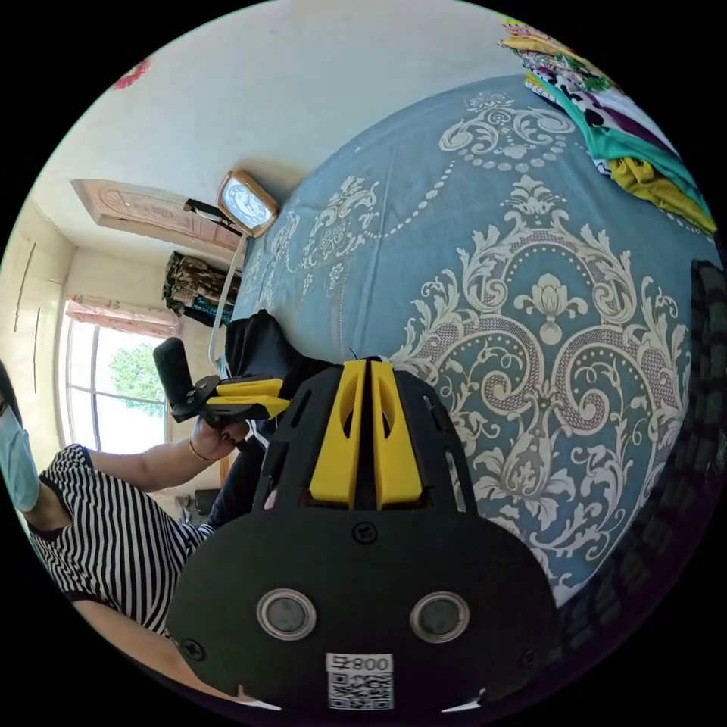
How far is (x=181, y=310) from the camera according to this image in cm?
207.0

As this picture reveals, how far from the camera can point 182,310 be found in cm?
208.0

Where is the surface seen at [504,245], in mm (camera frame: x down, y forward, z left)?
(-135, 179, -157)

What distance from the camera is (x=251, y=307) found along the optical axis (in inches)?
34.83

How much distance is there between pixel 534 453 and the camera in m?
0.141

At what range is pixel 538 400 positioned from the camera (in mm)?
147

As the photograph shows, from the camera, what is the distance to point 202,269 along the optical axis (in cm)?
195.1

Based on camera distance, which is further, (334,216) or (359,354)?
(334,216)

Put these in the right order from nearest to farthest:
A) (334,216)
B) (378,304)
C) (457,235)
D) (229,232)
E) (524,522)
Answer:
(524,522) → (457,235) → (378,304) → (334,216) → (229,232)

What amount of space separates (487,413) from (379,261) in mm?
279

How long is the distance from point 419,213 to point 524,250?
18.4 cm

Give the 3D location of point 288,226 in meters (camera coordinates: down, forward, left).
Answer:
(-0.600, 0.746, 0.309)

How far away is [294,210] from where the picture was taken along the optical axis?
74.1 cm

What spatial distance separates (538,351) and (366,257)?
12.35 inches

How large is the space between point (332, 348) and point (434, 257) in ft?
0.736

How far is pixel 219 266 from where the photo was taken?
84.70 inches

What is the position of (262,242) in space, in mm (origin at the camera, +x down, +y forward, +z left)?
(-734, 1031, 582)

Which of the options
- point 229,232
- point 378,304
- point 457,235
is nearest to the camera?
point 457,235

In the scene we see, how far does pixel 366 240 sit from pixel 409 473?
15.99 inches

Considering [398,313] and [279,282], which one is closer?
[398,313]

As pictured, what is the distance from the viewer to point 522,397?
159mm

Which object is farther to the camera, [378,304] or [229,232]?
[229,232]

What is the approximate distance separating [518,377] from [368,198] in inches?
18.22
